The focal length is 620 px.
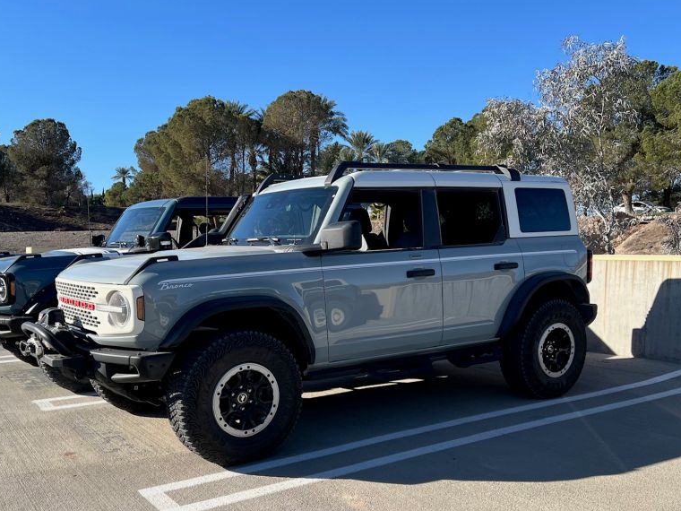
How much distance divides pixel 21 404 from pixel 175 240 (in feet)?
10.5

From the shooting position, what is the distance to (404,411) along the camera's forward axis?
576cm

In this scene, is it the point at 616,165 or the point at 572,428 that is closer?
the point at 572,428

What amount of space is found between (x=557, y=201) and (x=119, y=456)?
4.87 m

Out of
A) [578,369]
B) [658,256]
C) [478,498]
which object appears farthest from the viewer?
[658,256]

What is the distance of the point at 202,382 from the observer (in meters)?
4.17

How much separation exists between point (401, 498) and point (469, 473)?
2.05 ft

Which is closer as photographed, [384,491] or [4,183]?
[384,491]

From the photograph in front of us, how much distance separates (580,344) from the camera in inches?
248

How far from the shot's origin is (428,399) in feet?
20.4

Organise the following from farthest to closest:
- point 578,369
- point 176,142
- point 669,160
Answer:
point 176,142
point 669,160
point 578,369

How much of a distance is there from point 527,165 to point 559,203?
11249mm

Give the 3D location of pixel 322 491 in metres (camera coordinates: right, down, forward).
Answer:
(-0.12, 1.51, 3.93)

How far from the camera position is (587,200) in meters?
16.9

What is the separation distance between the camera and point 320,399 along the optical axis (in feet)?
20.8

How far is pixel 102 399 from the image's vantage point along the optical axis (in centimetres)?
637

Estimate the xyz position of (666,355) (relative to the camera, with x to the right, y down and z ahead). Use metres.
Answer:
(4.06, 1.25, 7.79)

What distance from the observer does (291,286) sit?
180 inches

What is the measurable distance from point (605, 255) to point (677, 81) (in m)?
10.9

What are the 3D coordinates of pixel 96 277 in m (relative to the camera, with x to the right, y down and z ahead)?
(-1.84, 0.17, 4.64)

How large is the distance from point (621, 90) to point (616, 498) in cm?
1508

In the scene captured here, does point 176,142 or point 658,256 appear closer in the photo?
point 658,256

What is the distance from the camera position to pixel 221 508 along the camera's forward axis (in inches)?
145
